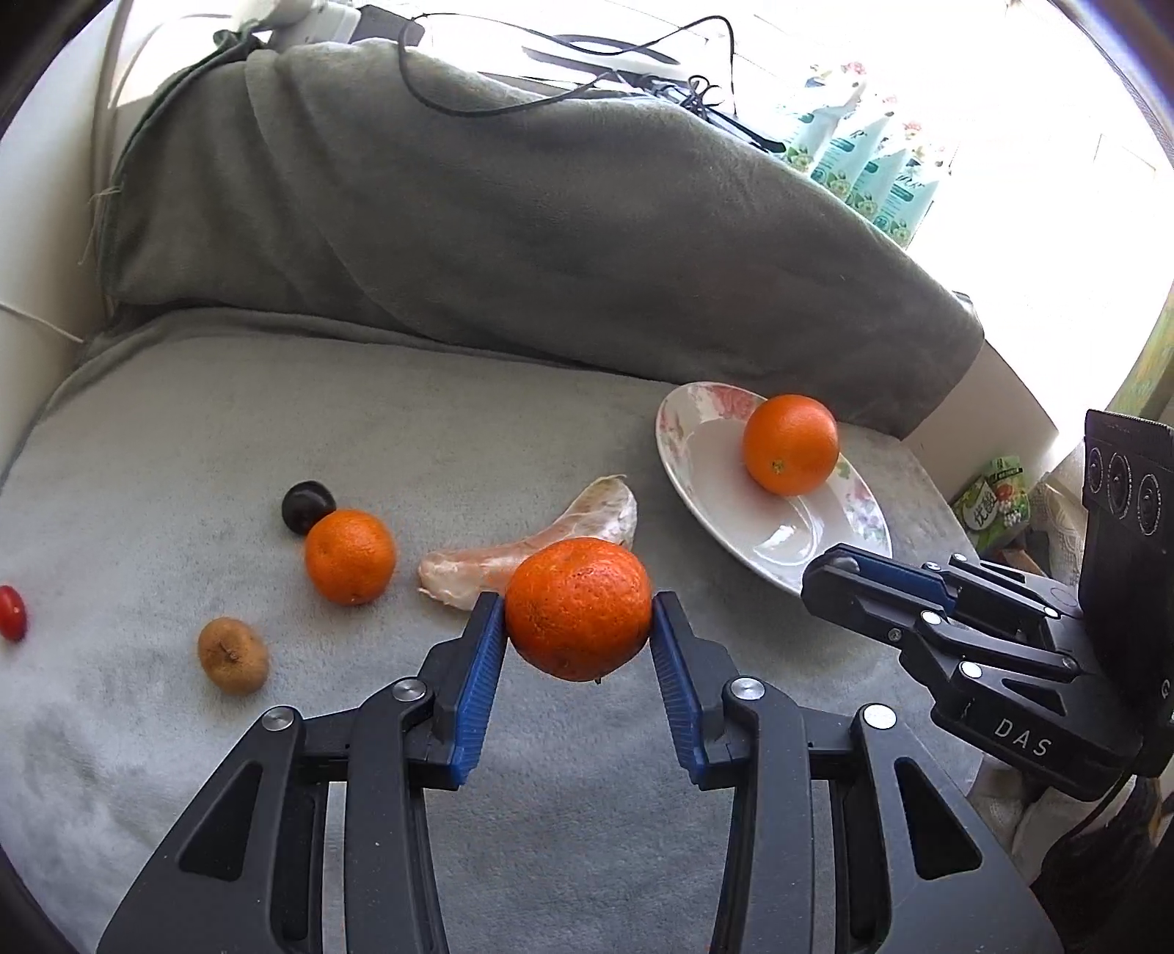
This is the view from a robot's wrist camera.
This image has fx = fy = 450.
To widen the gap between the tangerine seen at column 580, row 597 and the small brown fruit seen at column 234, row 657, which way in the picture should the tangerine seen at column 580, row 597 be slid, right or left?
right

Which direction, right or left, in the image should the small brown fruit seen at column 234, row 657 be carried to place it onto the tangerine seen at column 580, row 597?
right

